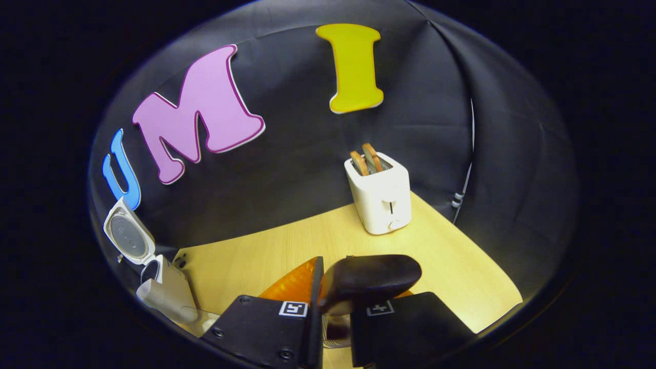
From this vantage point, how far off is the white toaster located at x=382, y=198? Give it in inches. 12.9 inches
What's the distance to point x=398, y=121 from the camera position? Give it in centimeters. 41.6 centimeters
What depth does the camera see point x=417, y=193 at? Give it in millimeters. 536 millimeters
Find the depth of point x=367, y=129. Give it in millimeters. 433 millimeters
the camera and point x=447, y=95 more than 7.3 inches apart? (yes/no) yes
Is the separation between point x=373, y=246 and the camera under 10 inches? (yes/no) no
